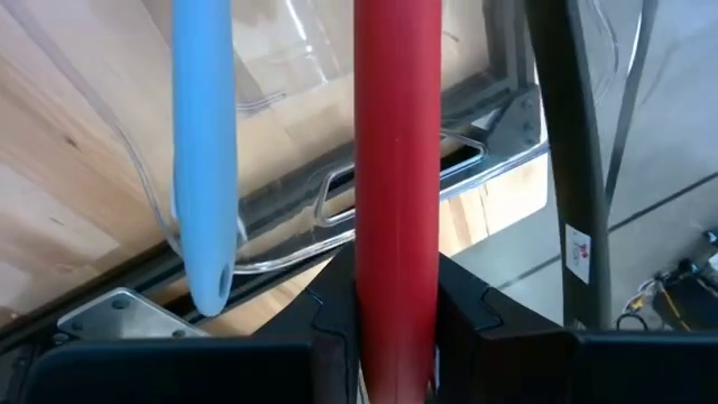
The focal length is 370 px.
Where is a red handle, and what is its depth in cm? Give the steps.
Position in the image: (395, 279)
Endpoints: (356, 201), (439, 201)
Apparent size = 439 - 356 = 83 px
Real size ~ 1.6 cm
Depth = focal length * real size / apparent size = 370 * 1.6 / 83 = 7.1 cm
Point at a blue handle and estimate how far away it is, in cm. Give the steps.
Position in the image: (202, 146)
Endpoints: (174, 158), (236, 157)
Apparent size = sqrt((236 - 174)**2 + (158 - 157)**2) = 62 px
Real size ~ 1.7 cm
Depth = focal length * real size / apparent size = 370 * 1.7 / 62 = 10.1 cm
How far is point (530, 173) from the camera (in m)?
0.322
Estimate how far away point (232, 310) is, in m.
0.297
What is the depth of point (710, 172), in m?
2.350
